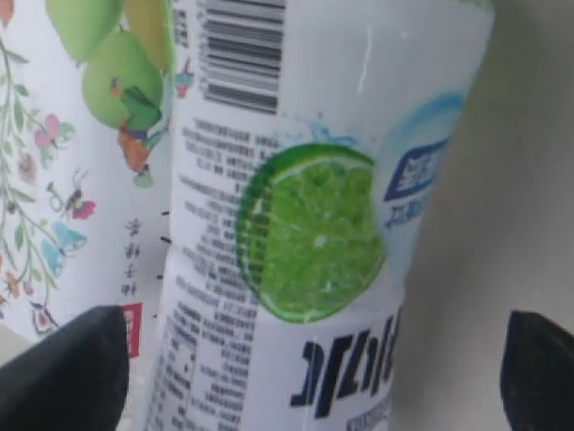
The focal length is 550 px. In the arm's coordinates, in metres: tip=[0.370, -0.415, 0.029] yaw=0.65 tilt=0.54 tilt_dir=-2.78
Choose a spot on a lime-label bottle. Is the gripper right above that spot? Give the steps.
Lime-label bottle: at (320, 237)
Going straight down, the gripper lands at: (324, 349)
Error right in the picture ≈ 0.003 m
Error up in the picture ≈ 0.028 m
Picture right, in the arm's axes = (cos(yaw), sin(yaw)) = (cos(0.65), sin(0.65)) = (0.796, 0.605)
Picture up, in the arm's axes = (-sin(yaw), cos(yaw)) = (-0.605, 0.796)
Move = error right × picture right + error up × picture up = 0.003 × (0.796, 0.605) + 0.028 × (-0.605, 0.796) = (-0.015, 0.024) m
New position = tip + move = (0.370, -0.415) + (-0.015, 0.024) = (0.355, -0.391) m
Distance to move = √((-0.015)² + 0.024²) = 0.028 m
Lined up (within 0.02 m)? 0.028 ≥ 0.02, so no
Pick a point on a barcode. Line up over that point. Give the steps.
Barcode: at (239, 36)
Going straight down, the gripper lands at: (324, 349)
Error right in the picture ≈ -0.007 m
Error up in the picture ≈ 0.065 m
Picture right, in the arm's axes = (cos(yaw), sin(yaw)) = (cos(0.65), sin(0.65)) = (0.796, 0.605)
Picture up, in the arm's axes = (-sin(yaw), cos(yaw)) = (-0.605, 0.796)
Move = error right × picture right + error up × picture up = -0.007 × (0.796, 0.605) + 0.065 × (-0.605, 0.796) = (-0.045, 0.048) m
New position = tip + move = (0.370, -0.415) + (-0.045, 0.048) = (0.325, -0.367) m
Distance to move = √((-0.045)² + 0.048²) = 0.066 m
Already lined up (within 0.02 m)? 0.066 ≥ 0.02, so no
